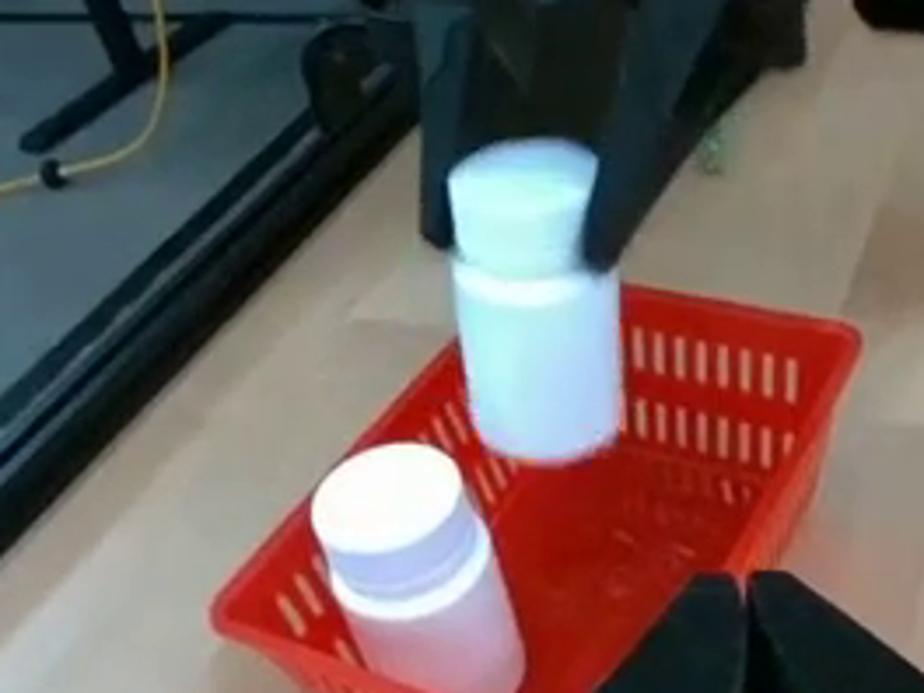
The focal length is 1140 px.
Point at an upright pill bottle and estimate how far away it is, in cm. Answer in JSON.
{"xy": [530, 313], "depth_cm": 25.6}
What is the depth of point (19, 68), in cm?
300.8
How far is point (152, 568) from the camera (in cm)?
35.7
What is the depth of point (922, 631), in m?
0.303
